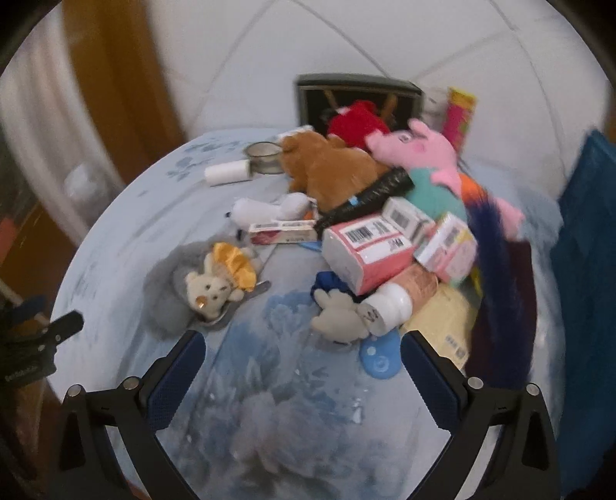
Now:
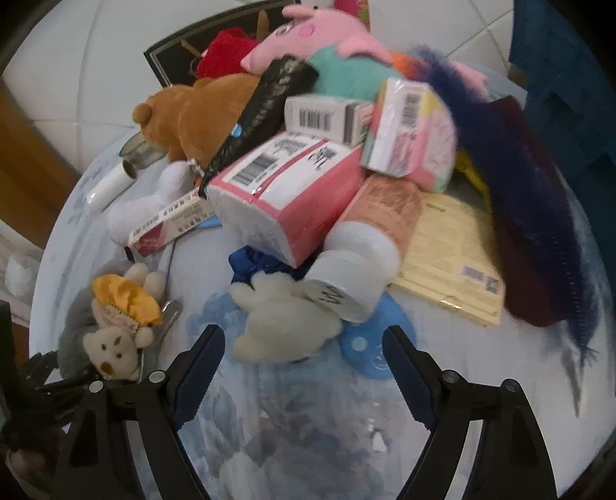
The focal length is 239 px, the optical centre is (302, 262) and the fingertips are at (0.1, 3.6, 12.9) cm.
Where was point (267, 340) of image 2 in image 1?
[331, 325]
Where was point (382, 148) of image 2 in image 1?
[427, 251]
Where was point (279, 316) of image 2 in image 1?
[342, 314]
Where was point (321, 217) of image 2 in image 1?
[381, 275]
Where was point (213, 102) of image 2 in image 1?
[343, 169]
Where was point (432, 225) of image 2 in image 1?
[438, 304]
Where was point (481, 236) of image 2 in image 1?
[466, 323]
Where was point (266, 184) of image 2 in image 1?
[363, 247]
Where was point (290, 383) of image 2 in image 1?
[321, 358]
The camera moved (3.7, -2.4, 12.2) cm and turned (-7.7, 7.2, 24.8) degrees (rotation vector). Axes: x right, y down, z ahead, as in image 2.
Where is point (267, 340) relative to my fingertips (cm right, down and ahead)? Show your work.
Match in image 1: (331, 325)
Lens distortion: small
With the camera's turn undone = (331, 325) rotated by (7.7, -7.2, -24.8) degrees = (318, 281)
Parallax in y = 281 - 340 = -59 px
Pixels from centre = 281 - 262 = 19 px
Depth = (focal length · move down - pixels from centre · move ahead) / parallax = (239 · (-2.4) - 19 · 12.2) / (-59) = (-573.6 - 231.8) / (-59) = -805.4 / (-59) = 13.7 cm
Right of the camera ≈ -2.1 cm
Down from the camera ≈ 4.7 cm
From the fingertips = (right, down, depth) - fingertips = (-2.1, 4.7, 13.7) - (0.1, 3.6, 12.9) = (-2.2, 1.1, 0.8) cm
Between the fingers? maybe
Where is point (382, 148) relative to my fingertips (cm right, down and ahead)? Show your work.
Match in image 1: (427, 251)
Lens distortion: too large to triangulate
Depth ≈ 13.8 cm
Right of the camera ≈ 5.3 cm
Down from the camera ≈ -7.5 cm
From the fingertips = (right, down, depth) - fingertips = (5.3, -7.5, 13.8) - (0.1, 3.6, 12.9) = (5.2, -11.1, 0.9) cm
Between the fingers? no
